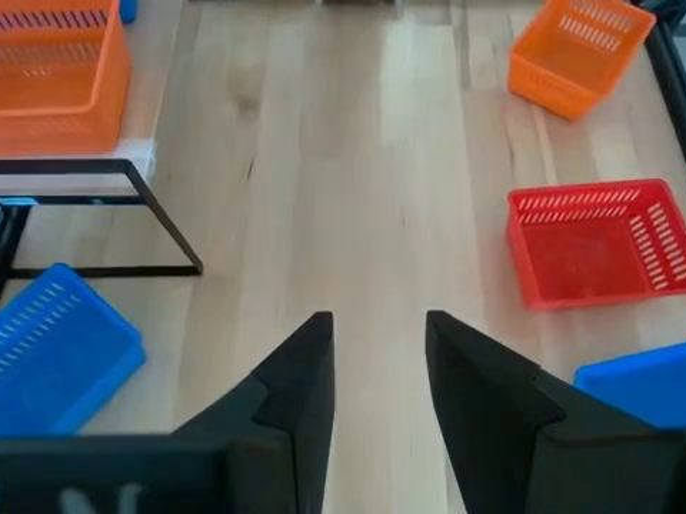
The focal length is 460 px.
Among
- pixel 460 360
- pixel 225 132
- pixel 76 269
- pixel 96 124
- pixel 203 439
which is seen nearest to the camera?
pixel 203 439

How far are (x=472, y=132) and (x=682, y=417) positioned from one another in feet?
1.12

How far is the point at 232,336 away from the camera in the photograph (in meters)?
0.43

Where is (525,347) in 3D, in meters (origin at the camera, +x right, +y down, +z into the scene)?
(0.171, 0.085, 0.431)

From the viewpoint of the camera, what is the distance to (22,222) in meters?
0.48

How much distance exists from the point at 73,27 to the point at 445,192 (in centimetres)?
36.4

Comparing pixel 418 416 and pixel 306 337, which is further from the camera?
pixel 418 416

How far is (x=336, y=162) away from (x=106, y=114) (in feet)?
0.83

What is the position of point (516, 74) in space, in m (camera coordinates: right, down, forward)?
(0.197, -0.207, 0.520)

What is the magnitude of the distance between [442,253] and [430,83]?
22.2 cm

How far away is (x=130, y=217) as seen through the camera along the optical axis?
48.6 cm

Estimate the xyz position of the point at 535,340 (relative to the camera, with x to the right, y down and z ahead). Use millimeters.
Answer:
(181, 79, 433)

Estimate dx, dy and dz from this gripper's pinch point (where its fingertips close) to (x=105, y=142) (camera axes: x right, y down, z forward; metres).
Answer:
(-0.176, -0.099, 0.209)

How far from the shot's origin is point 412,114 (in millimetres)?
534

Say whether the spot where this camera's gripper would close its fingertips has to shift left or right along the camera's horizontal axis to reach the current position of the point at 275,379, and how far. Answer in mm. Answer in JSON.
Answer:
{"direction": "left", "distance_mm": 20}

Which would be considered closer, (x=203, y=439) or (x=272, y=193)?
(x=203, y=439)

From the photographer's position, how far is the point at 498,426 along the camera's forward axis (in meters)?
0.07

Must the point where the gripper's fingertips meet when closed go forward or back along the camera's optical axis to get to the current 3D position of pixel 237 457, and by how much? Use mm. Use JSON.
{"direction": "back", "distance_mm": 67}

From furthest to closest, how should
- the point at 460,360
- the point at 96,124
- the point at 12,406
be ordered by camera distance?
the point at 12,406
the point at 96,124
the point at 460,360

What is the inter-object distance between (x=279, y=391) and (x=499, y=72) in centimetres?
58.4

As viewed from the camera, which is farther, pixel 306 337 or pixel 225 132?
pixel 225 132

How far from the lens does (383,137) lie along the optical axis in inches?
20.53

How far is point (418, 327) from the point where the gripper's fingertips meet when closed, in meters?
0.34

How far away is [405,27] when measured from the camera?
0.59 meters

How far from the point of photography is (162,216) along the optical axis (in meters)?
0.36

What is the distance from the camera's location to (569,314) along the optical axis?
17.41 inches

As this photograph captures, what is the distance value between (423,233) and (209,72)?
1.089 feet
